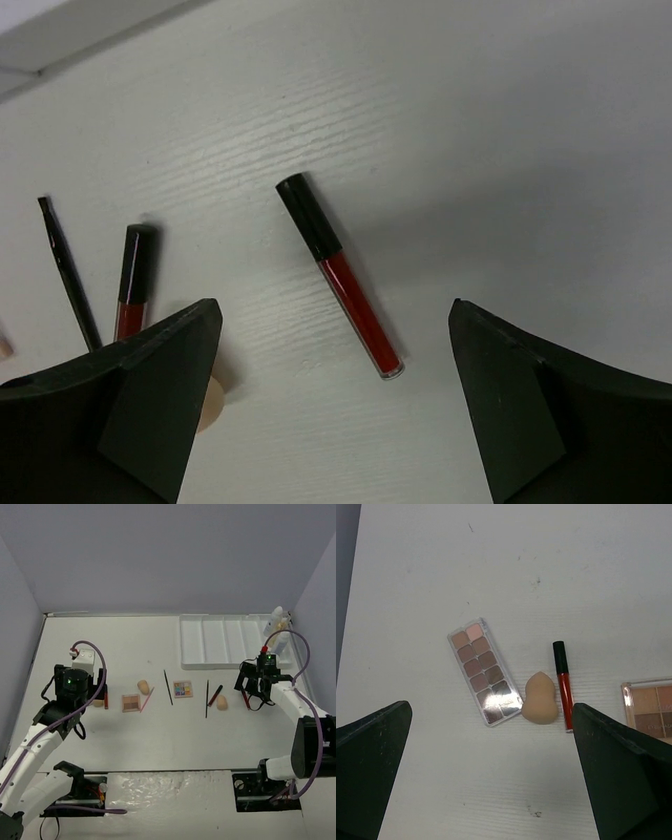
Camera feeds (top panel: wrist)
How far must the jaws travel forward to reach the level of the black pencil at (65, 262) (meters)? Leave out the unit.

0.050

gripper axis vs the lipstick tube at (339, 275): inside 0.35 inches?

no

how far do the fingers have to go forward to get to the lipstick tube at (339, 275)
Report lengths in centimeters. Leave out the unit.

3.0

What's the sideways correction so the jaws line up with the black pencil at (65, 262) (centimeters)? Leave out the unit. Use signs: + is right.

-13.7

